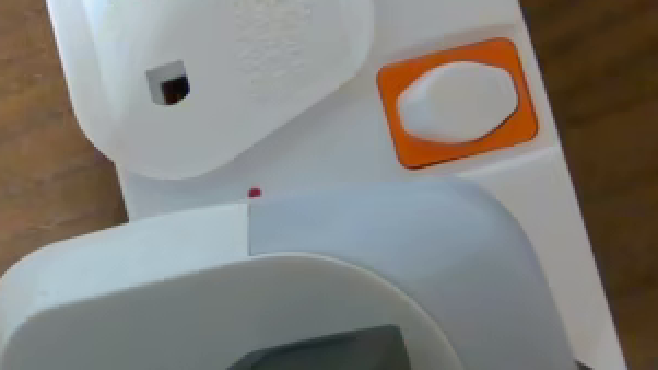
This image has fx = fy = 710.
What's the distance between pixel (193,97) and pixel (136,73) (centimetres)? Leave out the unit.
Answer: 1.0
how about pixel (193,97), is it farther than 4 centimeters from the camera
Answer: Yes.
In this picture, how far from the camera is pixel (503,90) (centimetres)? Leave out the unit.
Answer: 10.9
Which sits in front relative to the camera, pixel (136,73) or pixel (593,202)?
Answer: pixel (136,73)
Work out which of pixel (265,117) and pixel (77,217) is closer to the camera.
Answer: pixel (265,117)
